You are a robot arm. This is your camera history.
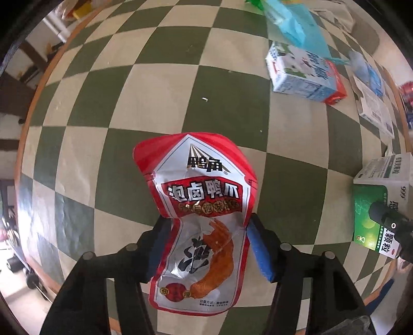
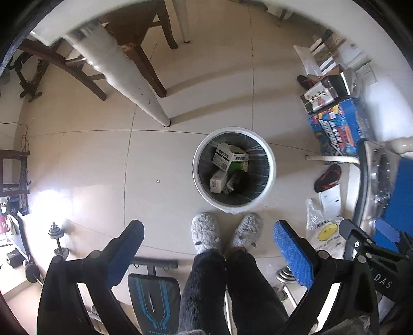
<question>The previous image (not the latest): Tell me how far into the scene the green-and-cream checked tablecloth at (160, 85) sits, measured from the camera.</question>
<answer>13.8 cm</answer>
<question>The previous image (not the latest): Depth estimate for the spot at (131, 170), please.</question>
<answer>13.3 cm</answer>
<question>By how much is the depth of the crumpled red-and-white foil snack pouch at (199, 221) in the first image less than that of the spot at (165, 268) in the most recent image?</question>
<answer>64.9 cm</answer>
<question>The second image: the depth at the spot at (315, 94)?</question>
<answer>56.4 cm</answer>
